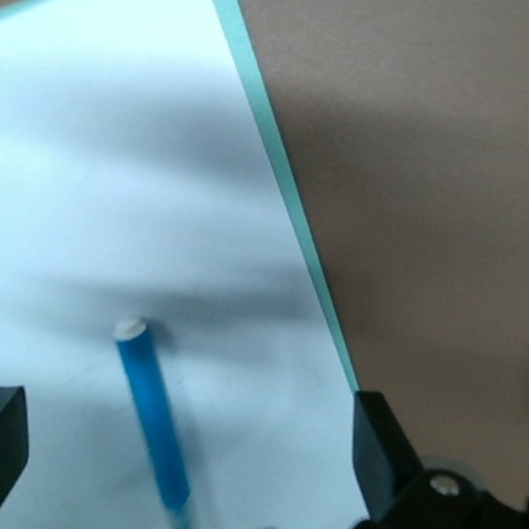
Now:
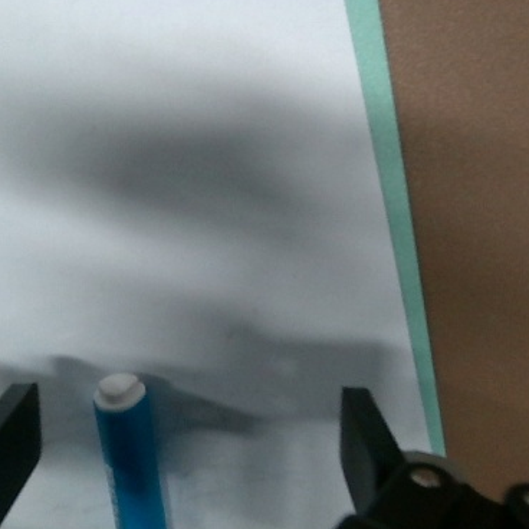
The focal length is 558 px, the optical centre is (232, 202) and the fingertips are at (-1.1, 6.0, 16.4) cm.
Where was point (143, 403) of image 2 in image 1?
[144, 333]
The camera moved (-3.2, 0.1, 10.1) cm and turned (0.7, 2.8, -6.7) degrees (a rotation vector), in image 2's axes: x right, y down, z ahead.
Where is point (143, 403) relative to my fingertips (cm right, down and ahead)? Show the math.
In image 1: (144, 333)
Lens distortion: small
Corrected for the turn = (144, 333) rotated by (-0.7, -2.8, 6.7) degrees = (100, 329)
Disparity in y = 329 - 403 = -74 px
Pixels from centre = 329 - 202 = 127 px
Depth = (focal length · move down - pixels from centre · move ahead) / disparity = (558 · 0.1 - 127 · 10.1) / (-74) = (55.8 - 1282.7) / (-74) = -1226.9 / (-74) = 16.6 cm
Right of the camera = (x - centre x) · depth / focal length = (143 - 232) · 16.6 / 558 = -2.6 cm
Down from the camera = (y - centre y) · depth / focal length = (403 - 202) · 16.6 / 558 = 6.0 cm
Offset = (right, down, depth) - fingertips = (-2.6, 6.0, 16.6) - (-1.1, 6.0, 16.4) = (-1.5, 0.0, 0.2) cm
Between the fingers? yes
